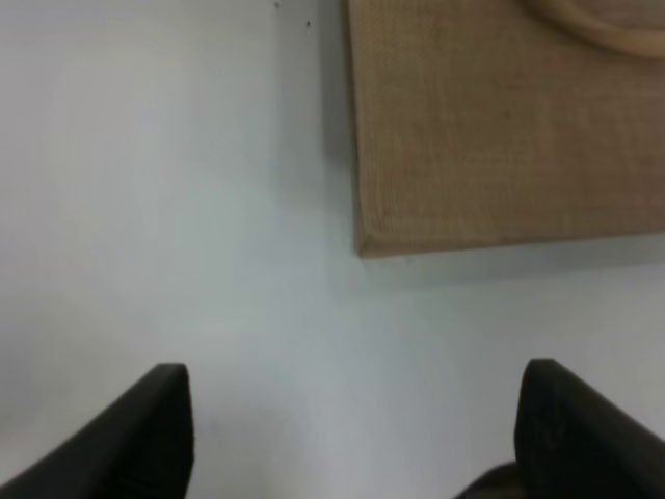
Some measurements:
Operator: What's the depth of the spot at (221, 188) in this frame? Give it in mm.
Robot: approx. 395 mm
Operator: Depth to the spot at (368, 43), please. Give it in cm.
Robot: approx. 35.3 cm
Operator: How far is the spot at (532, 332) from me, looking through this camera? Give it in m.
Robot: approx. 0.389 m
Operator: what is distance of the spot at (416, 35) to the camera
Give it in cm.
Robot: approx. 36.1 cm
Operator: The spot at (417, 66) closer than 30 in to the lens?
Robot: yes
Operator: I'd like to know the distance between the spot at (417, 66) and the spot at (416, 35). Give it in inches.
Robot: approx. 0.8 in
